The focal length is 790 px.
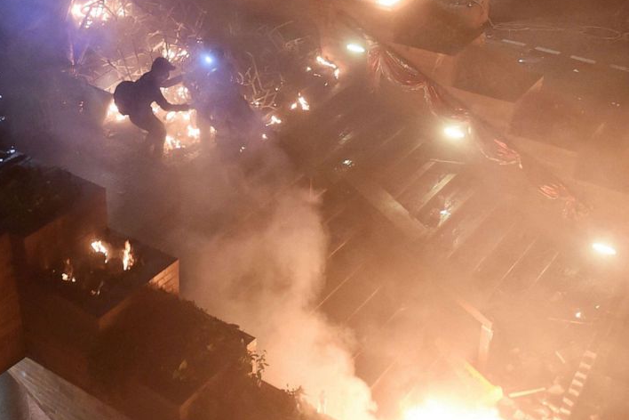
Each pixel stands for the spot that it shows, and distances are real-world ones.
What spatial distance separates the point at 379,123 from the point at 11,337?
6.99 metres

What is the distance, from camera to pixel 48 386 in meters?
8.42

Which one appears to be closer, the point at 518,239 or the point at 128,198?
the point at 128,198

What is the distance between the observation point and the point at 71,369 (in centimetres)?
762

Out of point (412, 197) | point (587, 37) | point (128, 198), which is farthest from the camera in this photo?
point (587, 37)

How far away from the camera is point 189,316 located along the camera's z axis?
25.4 feet

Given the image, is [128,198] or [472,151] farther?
[472,151]

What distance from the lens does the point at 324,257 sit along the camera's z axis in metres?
10.7

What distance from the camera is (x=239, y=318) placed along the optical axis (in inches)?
378

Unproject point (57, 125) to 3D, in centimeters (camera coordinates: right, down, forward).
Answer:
(-364, -120, 1096)

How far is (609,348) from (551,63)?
27.2ft

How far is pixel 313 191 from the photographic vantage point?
11186mm

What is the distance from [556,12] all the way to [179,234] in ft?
48.0

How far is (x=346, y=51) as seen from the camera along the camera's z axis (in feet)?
44.1

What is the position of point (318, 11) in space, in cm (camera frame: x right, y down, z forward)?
(7, -343, 1353)

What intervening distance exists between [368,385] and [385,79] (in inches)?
211

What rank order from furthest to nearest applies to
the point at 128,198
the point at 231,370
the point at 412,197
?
the point at 412,197
the point at 128,198
the point at 231,370

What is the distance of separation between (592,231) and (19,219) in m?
8.90

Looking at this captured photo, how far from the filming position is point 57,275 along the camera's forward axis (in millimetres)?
7502

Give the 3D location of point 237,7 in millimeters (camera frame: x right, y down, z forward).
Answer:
(-1417, -3726, 14364)

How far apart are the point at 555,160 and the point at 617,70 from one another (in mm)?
6430

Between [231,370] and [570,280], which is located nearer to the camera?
[231,370]

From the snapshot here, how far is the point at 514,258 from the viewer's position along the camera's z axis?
12349 mm
